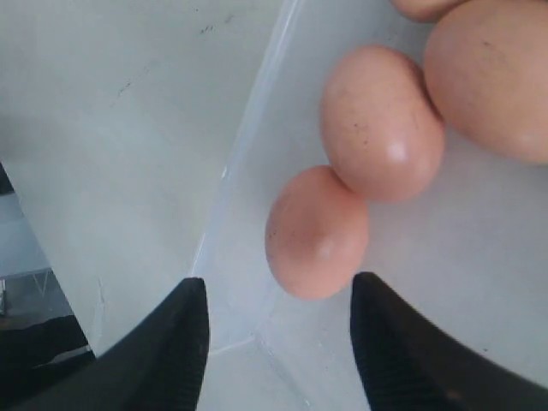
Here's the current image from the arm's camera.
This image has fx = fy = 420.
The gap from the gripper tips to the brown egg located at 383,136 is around 6.5 cm.
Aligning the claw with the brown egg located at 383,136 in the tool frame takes 3.5 cm to the right and 4.1 cm up.
